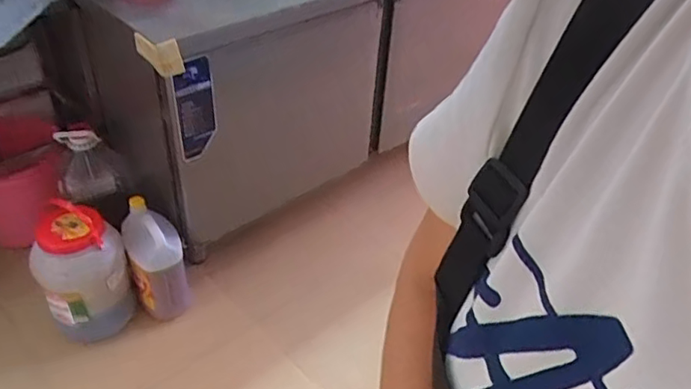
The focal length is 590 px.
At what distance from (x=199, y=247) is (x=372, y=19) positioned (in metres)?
0.796

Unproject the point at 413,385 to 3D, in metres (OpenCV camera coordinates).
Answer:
(0.045, 0.127, 0.392)

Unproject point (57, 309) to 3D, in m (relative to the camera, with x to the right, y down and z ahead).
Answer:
(-0.703, 0.280, 1.441)

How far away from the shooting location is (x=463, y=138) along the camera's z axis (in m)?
0.304

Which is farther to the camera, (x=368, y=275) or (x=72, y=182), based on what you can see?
(x=368, y=275)

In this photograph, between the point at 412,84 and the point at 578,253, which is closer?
the point at 578,253

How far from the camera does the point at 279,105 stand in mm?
1538

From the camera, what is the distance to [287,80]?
4.949ft

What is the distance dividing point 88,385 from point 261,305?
545mm

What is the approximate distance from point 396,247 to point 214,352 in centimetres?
73.2

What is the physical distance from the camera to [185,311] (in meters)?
1.699

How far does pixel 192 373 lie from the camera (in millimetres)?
1563

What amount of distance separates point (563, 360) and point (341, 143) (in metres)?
1.620

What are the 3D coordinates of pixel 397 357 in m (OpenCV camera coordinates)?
(0.036, 0.114, 0.413)

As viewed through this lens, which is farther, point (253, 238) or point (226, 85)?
point (253, 238)

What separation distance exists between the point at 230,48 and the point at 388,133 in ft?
2.490

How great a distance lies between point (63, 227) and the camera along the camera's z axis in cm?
142.2

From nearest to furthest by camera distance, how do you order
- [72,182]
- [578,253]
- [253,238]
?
1. [578,253]
2. [72,182]
3. [253,238]

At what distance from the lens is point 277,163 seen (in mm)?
1685

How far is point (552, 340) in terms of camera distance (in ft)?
0.691

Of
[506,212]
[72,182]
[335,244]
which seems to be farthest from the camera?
[335,244]

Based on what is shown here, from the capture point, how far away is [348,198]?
1.938 m

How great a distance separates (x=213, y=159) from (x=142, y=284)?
393mm
